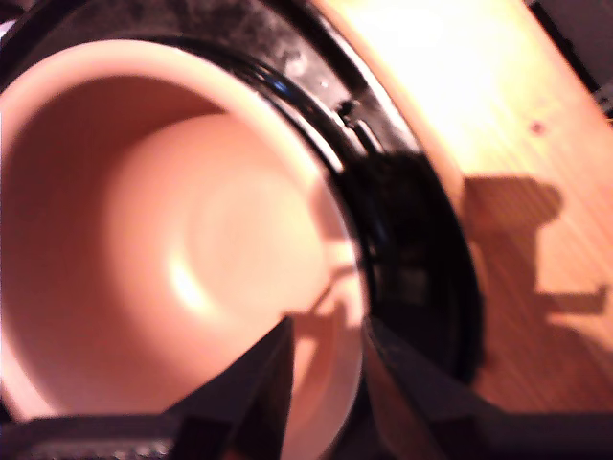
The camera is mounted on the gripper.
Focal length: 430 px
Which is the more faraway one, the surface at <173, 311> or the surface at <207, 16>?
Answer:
surface at <173, 311>
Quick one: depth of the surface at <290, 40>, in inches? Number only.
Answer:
5.6
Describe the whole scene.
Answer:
A gripper's dark fingers reach in from the bottom, straddling the rim of a round, pinkish container. The container sits inside a larger glossy black round object, next to a brightly lit wooden surface with shadows on it.
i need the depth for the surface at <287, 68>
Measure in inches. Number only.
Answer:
5.7
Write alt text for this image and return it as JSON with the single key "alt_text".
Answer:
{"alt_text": "Close-up from above of a round pinkish container nested in a shiny black one beside a wooden surface, with dark gripper fingers at the container's rim."}
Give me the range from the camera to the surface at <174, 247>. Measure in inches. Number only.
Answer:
9.4
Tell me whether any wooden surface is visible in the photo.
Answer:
Yes, a light wooden surface is visible on the right side.
